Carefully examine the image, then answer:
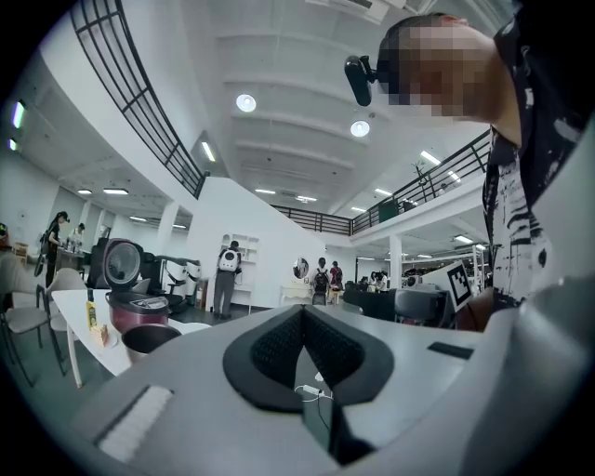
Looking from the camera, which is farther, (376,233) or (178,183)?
(376,233)

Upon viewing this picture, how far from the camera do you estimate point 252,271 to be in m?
3.544

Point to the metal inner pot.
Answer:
(149, 339)

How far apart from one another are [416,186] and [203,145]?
7517 millimetres

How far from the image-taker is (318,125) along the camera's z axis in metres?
4.419

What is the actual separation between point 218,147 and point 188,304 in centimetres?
518.0

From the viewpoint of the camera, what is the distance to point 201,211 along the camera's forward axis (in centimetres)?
365.8

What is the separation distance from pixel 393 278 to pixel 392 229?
4.707 ft

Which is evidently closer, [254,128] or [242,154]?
[254,128]

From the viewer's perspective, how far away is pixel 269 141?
5.274 metres

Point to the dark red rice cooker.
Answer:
(135,310)

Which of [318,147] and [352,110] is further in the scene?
[318,147]

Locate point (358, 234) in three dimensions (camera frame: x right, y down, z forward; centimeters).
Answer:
(235.9, -6.1, 538.3)

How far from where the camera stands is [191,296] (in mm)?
2609

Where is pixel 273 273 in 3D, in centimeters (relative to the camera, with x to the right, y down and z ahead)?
(-69.6, 102.0, 370.4)

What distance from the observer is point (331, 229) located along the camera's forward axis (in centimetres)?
616.0

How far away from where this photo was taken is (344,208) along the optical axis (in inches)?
335.78

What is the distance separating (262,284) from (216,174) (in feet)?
18.652

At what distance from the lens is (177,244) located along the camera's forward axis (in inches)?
177.50
